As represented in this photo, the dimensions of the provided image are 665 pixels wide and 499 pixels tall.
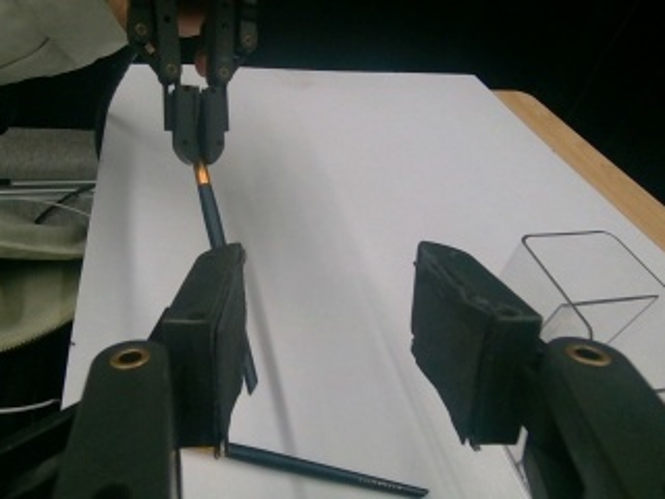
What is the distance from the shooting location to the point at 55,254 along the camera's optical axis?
13.04 inches

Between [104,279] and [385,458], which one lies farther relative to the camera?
[104,279]

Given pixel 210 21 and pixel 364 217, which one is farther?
pixel 364 217

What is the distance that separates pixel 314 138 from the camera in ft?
1.582

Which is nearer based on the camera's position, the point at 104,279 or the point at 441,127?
the point at 104,279

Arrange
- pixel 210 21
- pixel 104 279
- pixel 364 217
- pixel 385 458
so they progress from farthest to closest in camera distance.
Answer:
pixel 364 217 > pixel 104 279 > pixel 385 458 > pixel 210 21

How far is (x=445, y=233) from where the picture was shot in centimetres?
40.7

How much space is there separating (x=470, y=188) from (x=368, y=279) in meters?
0.181

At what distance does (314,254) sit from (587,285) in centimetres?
18.2

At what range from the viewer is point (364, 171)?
0.455 meters

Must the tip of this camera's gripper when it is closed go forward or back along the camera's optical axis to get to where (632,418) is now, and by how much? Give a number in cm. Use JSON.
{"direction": "back", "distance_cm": 5.4}

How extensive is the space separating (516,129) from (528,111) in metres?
0.114

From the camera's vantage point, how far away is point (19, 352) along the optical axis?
0.283 m

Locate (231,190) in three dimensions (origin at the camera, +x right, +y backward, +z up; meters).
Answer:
(-0.090, -0.397, 0.053)

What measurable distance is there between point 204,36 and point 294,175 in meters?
0.204

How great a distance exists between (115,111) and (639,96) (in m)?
1.516

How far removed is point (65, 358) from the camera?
0.963ft

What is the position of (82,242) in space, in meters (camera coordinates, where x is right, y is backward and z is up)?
(-0.208, -0.356, 0.006)

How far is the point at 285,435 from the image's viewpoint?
25.2 centimetres

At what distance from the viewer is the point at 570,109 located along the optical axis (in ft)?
5.021

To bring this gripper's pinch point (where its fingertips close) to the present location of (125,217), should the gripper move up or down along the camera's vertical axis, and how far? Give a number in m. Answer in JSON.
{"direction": "up", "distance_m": 0.032}

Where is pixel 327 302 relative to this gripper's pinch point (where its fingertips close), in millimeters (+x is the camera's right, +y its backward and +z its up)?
(-3, -214, -32)

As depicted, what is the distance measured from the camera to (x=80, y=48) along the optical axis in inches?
12.78

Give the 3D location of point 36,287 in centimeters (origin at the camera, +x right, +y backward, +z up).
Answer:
(-23.1, -33.1, -3.0)

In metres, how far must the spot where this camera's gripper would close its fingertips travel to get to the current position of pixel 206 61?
0.173

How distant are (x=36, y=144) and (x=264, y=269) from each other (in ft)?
4.506

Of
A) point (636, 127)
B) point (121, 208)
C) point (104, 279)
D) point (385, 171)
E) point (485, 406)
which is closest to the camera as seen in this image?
point (485, 406)
